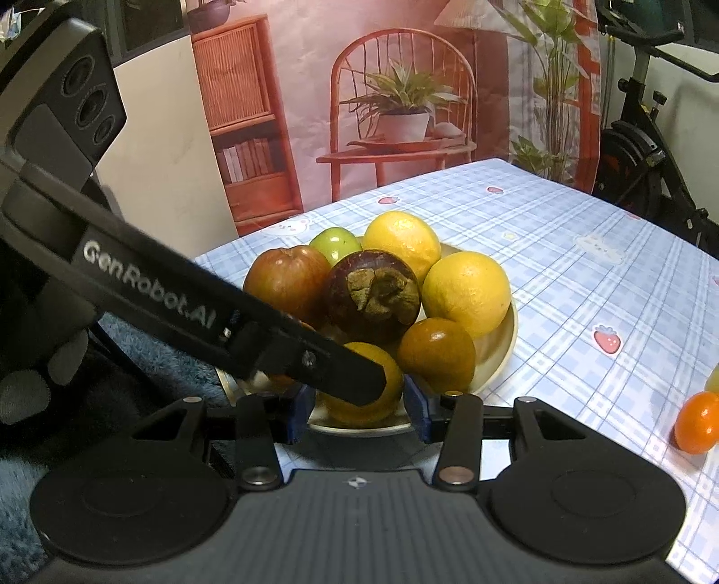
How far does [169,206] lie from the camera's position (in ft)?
2.752

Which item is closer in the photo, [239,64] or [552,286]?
[552,286]

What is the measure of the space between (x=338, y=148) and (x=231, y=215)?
0.355 meters

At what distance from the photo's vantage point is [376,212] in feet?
1.305

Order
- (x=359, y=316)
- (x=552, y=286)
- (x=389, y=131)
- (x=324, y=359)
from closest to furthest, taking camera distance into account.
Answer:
(x=324, y=359)
(x=359, y=316)
(x=552, y=286)
(x=389, y=131)

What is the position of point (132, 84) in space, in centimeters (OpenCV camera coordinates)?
(-60.5, -57.1, 61.3)

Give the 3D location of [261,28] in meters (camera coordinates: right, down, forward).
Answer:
(-0.233, -0.653, 0.595)

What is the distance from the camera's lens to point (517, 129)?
82.4 centimetres

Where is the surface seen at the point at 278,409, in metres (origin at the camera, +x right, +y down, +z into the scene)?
(-0.023, 0.034, 0.094)

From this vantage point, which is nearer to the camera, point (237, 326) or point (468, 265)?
point (237, 326)

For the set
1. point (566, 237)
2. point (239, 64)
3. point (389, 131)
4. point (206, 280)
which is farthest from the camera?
point (389, 131)

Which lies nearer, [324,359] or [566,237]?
[324,359]

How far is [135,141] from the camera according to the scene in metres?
0.705

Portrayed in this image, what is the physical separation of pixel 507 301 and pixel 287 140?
0.774m

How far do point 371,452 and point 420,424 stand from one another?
75 mm

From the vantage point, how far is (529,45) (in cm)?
66.2

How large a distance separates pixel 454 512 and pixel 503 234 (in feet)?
1.070

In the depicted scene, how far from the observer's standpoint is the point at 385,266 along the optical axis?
18.4 centimetres

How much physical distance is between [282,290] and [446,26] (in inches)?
34.21

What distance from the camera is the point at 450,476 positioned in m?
0.056

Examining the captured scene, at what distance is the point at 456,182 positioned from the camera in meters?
0.461

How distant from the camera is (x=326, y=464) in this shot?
0.157 m

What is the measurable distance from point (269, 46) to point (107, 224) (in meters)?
0.848
